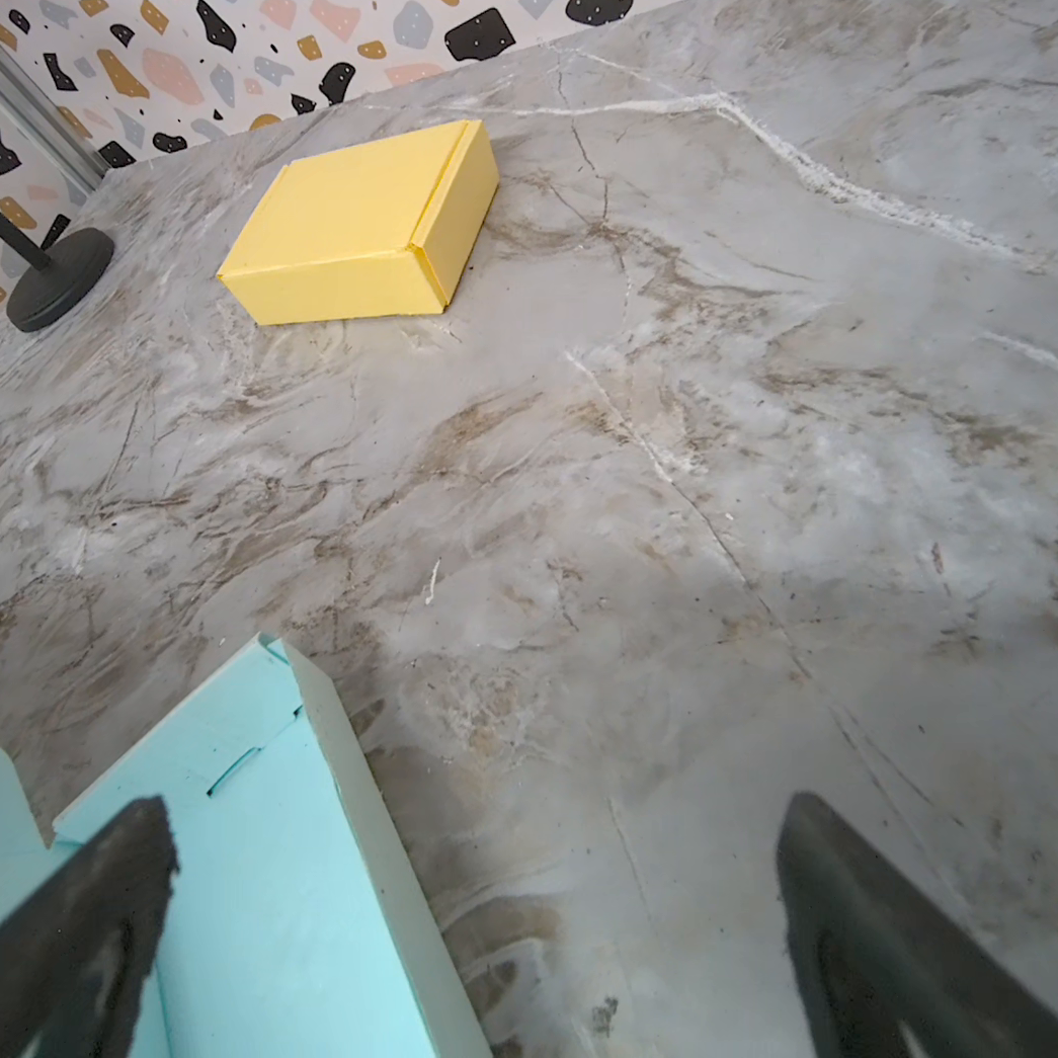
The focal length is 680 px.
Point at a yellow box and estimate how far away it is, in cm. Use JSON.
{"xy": [358, 237], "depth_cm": 37.5}
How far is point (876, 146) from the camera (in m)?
0.31
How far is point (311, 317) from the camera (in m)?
0.42
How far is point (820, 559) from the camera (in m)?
0.22
